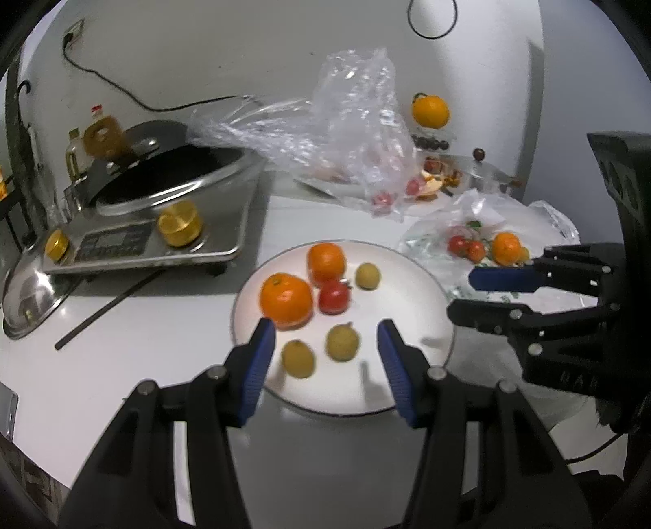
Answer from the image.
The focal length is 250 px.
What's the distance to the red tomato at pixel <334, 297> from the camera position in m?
0.202
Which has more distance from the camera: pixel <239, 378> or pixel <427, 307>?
pixel <427, 307>
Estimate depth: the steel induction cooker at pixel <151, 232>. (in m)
0.206
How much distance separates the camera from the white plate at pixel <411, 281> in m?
0.226
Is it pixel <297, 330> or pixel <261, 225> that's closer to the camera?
pixel <297, 330>
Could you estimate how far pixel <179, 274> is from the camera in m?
0.265
